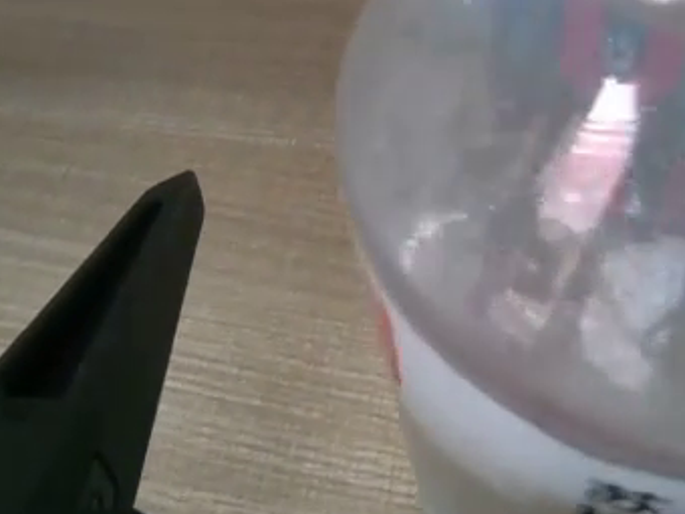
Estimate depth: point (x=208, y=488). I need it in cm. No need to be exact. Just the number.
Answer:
20
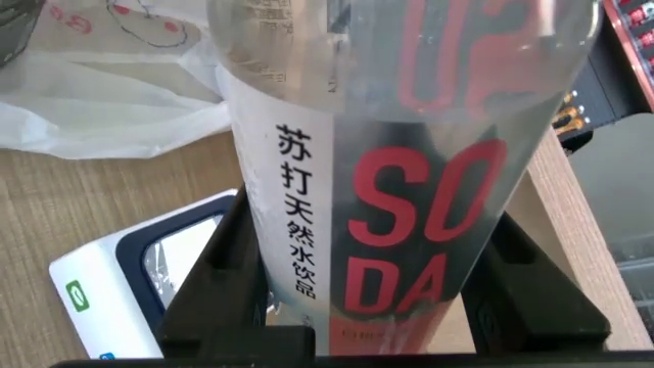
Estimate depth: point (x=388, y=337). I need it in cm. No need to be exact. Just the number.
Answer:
9
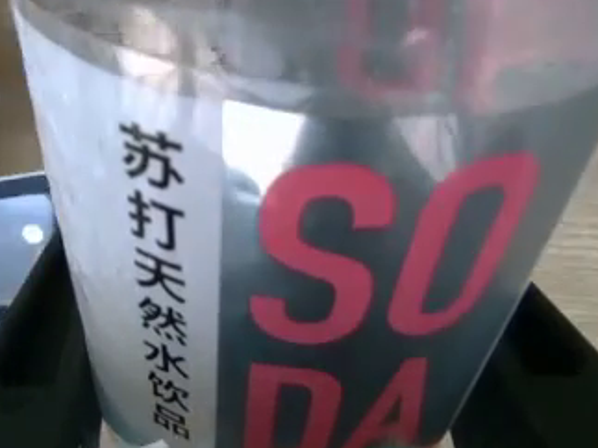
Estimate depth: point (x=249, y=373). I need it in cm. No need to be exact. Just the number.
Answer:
7
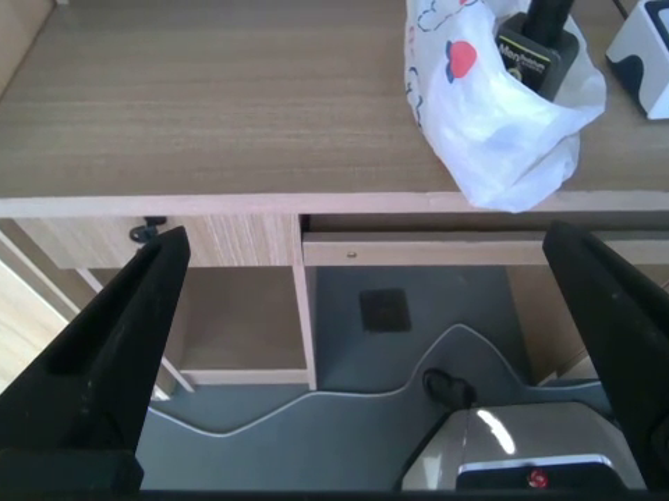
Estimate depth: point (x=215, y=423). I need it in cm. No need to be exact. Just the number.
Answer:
97
